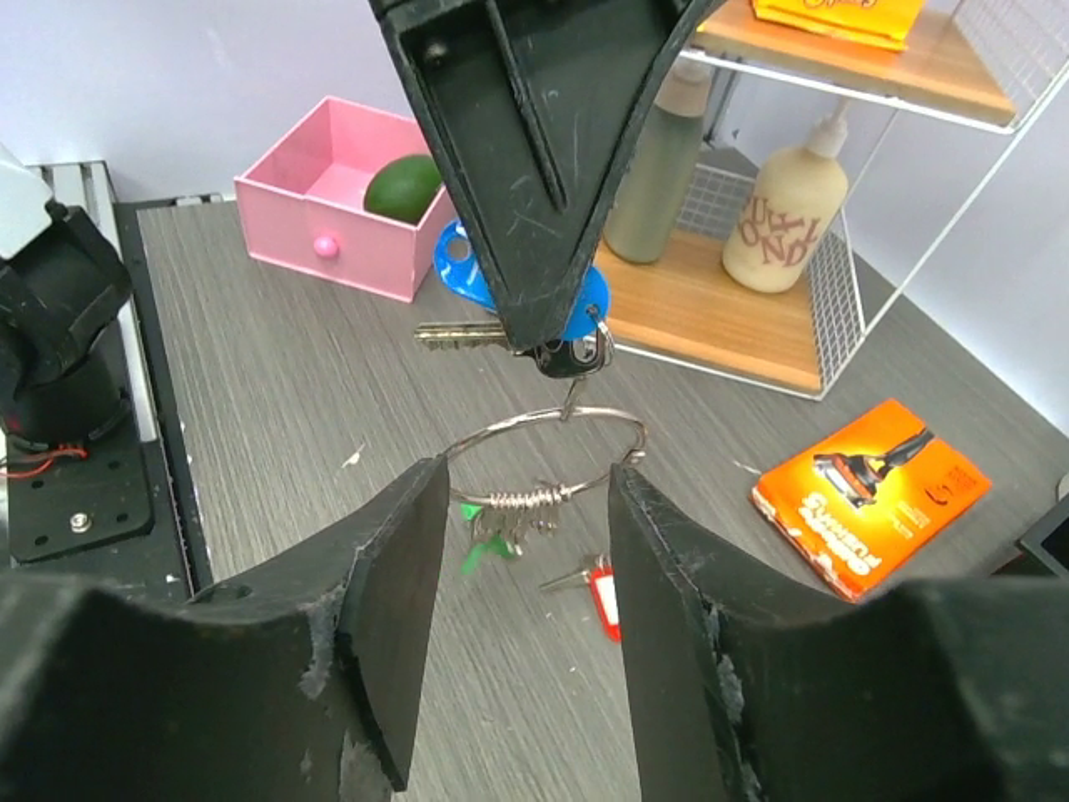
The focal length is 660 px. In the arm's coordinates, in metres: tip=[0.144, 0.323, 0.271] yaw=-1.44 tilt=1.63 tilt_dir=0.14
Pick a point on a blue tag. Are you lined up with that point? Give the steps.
Blue tag: at (461, 274)
Going straight down, the gripper lands at: (453, 773)
Offset right in the picture: about -0.020 m
Offset up in the picture: about 0.052 m
Picture right, in the arm's axes = (cos(yaw), sin(yaw)) = (cos(-1.44), sin(-1.44)) = (0.130, -0.991)
Picture up, in the arm's axes = (-sin(yaw), cos(yaw)) = (0.991, 0.130)
Move = offset right * picture right + offset up * picture up = -0.020 * (0.130, -0.991) + 0.052 * (0.991, 0.130) = (0.049, 0.027) m
New position = tip + move = (0.144, 0.323) + (0.049, 0.027) = (0.193, 0.350) m
Distance to move = sqrt(0.049^2 + 0.027^2) = 0.056 m
Lined up (within 0.02 m)? 0.056 >= 0.02, so no
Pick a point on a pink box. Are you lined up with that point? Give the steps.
Pink box: at (306, 224)
Going straight down, the gripper lands at: (453, 773)
Offset right in the picture: about -0.157 m
Offset up in the picture: about 0.365 m
Picture right, in the arm's axes = (cos(yaw), sin(yaw)) = (cos(-1.44), sin(-1.44)) = (0.130, -0.991)
Picture up, in the arm's axes = (-sin(yaw), cos(yaw)) = (0.991, 0.130)
Move = offset right * picture right + offset up * picture up = -0.157 * (0.130, -0.991) + 0.365 * (0.991, 0.130) = (0.341, 0.203) m
New position = tip + move = (0.144, 0.323) + (0.341, 0.203) = (0.485, 0.526) m
Distance to move = sqrt(0.341^2 + 0.203^2) = 0.397 m
Lined up (within 0.02 m)? 0.397 >= 0.02, so no
